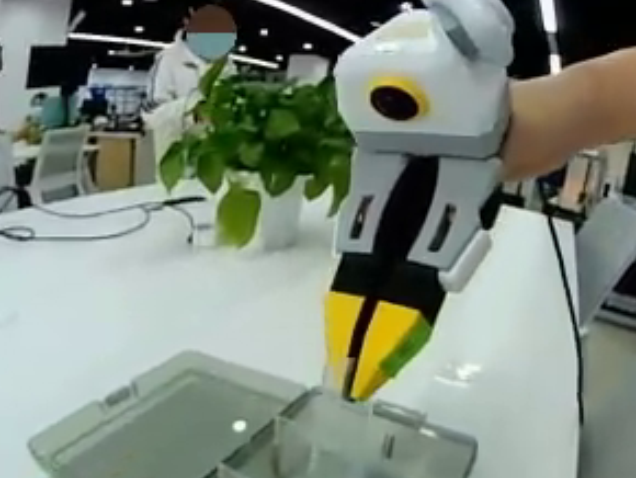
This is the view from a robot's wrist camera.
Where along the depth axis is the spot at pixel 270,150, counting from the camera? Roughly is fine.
0.69 m

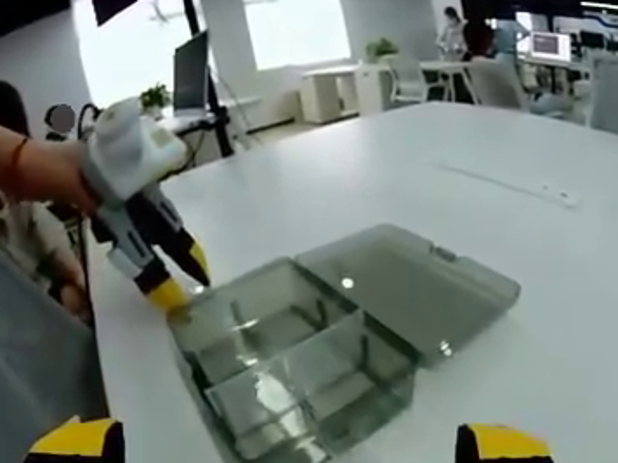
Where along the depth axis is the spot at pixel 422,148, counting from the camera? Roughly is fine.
0.72 m

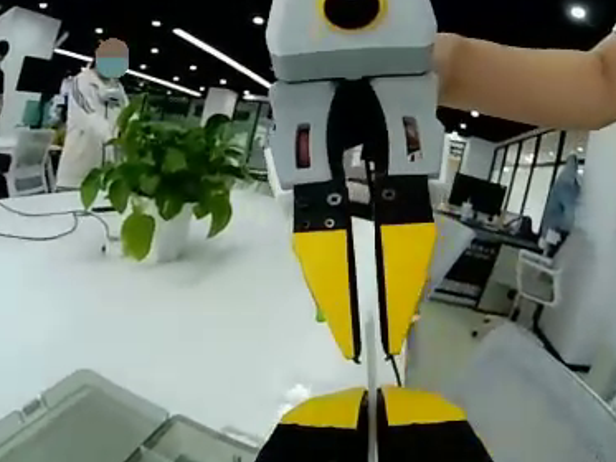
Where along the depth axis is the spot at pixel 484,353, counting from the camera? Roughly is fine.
0.29 m

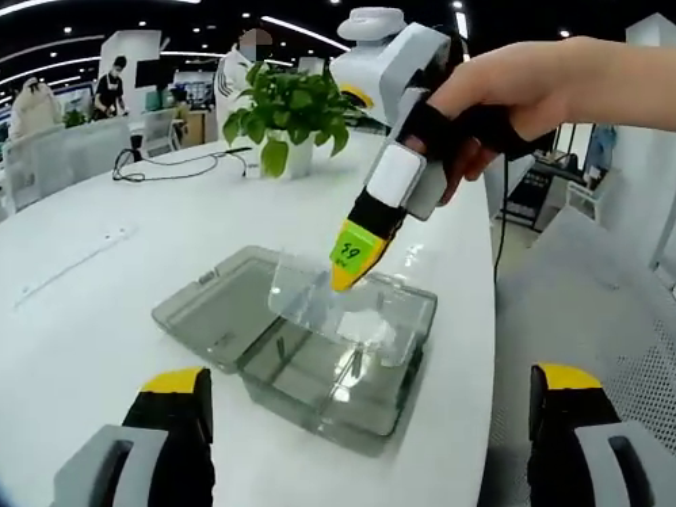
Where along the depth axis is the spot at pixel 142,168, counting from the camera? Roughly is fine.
0.78 m

